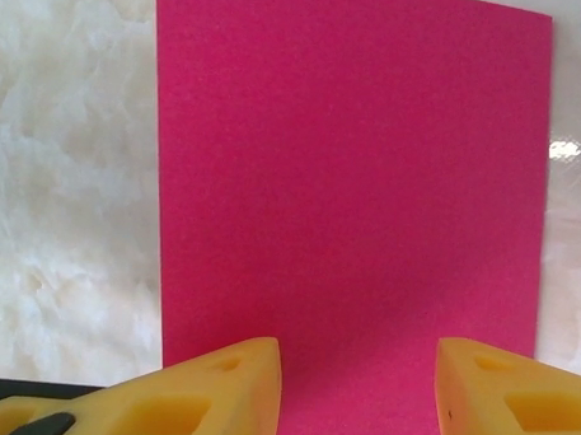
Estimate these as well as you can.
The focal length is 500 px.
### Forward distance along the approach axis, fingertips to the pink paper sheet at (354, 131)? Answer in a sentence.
Along where the gripper points, the separation between its tips and the pink paper sheet at (354, 131) is 25 millimetres.

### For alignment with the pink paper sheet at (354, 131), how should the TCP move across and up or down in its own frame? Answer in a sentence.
The in-plane displacement from the gripper axis to the pink paper sheet at (354, 131) amounts to 1 millimetre to the left and 36 millimetres up.

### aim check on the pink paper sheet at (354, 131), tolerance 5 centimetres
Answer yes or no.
Yes

